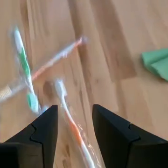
Comparing the spot at pixel 113,117 and the spot at pixel 72,78, the smaller distance from the camera belongs to the spot at pixel 113,117.
Judging by eye, the pink-orange toothbrush at 71,122 is 24.1 cm from the camera.
From the viewpoint of this photo, the spot at pixel 65,115 is 24.4 cm away.
Going straight from the pink-orange toothbrush at 71,122 to the spot at pixel 153,78 covers 15.2 cm.
The estimated depth of the spot at pixel 153,78 from the camera is 26.3 cm.
The spot at pixel 131,14 sits 30.0 cm from the camera.
The vector from the spot at pixel 113,117 to the spot at pixel 72,78 has a length of 18.5 cm.
The actual distance between the spot at pixel 131,76 and the spot at pixel 65,115 is close to 12.8 cm.
